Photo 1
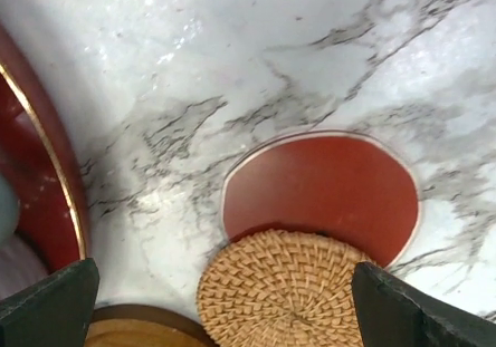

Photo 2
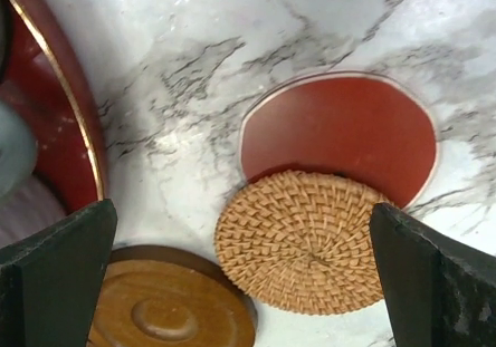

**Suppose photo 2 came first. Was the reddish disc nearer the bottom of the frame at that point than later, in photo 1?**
no

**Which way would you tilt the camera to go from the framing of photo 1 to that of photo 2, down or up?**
down

